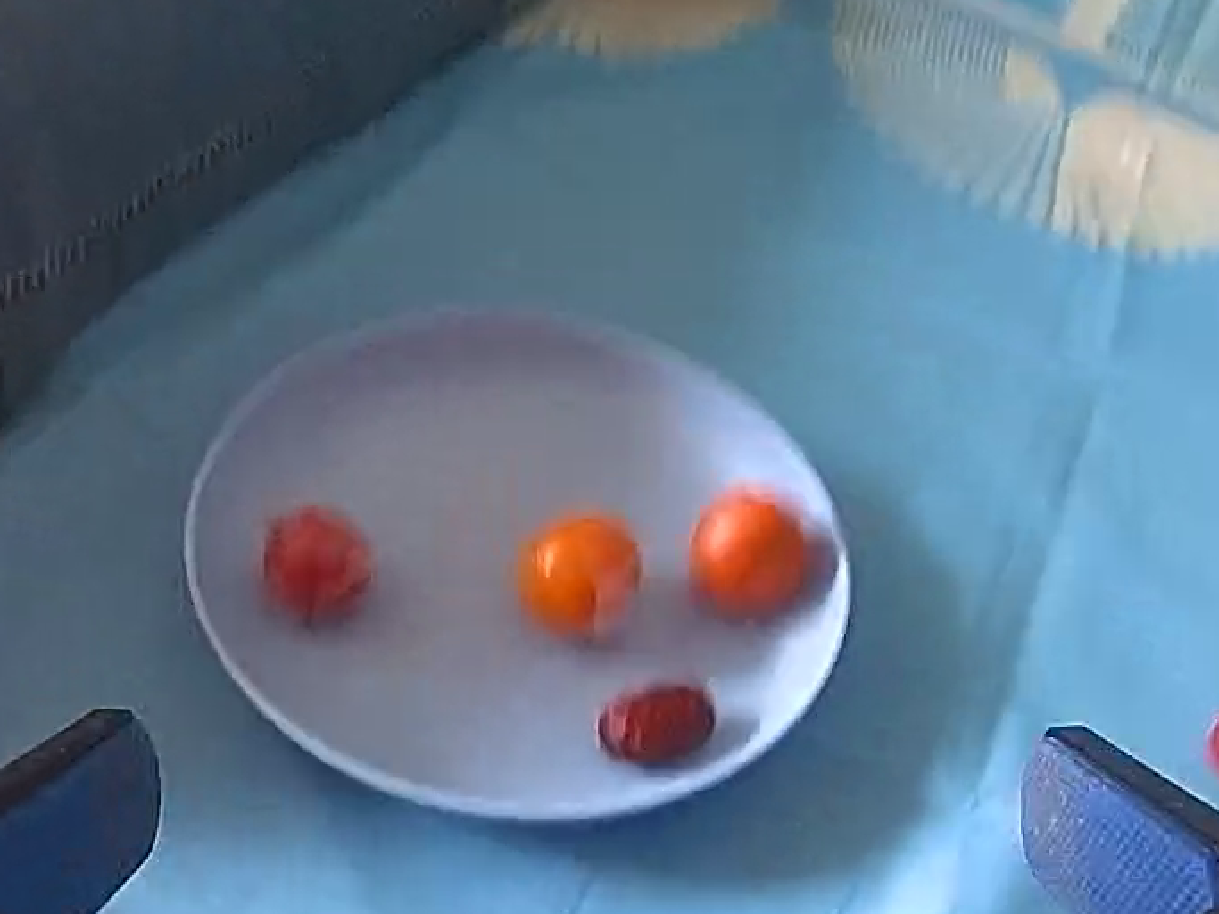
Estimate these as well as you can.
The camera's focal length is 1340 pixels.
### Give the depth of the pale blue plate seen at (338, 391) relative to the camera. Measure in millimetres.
~438 millimetres

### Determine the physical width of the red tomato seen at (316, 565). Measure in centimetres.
~3.3 centimetres

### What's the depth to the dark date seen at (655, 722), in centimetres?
~36.0 centimetres

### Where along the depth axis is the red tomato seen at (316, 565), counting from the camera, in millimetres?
~378 millimetres

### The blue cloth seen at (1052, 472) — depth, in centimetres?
~48.9 centimetres

